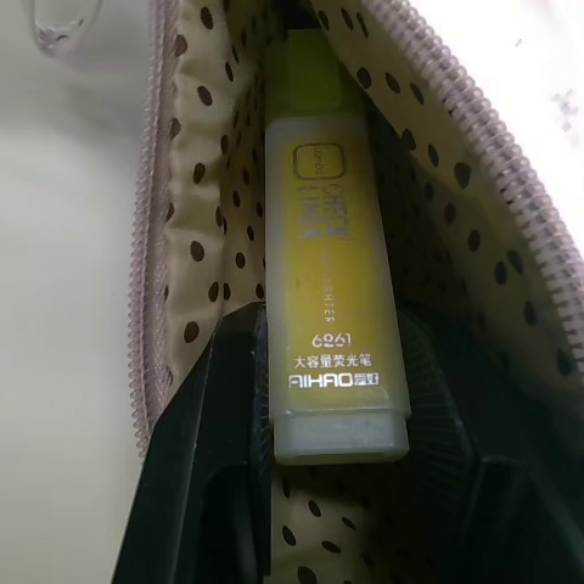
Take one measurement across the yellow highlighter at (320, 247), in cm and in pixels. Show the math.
Physical size ≈ 2.3 cm
Edges: (265, 250), (384, 244)
Size in the image = √((384 − 265)² + (250 − 244)²) = 119 px
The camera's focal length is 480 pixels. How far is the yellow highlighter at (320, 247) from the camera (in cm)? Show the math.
Depth = focal length × physical size ÷ size in the image = 480 × 2.3 ÷ 119 = 9.3 cm
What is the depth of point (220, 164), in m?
0.096
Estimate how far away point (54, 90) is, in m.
0.139
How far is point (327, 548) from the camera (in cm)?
8.4
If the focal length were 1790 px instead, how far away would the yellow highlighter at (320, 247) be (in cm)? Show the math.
Depth = focal length × physical size ÷ size in the image = 1790 × 2.3 ÷ 119 = 34.6 cm
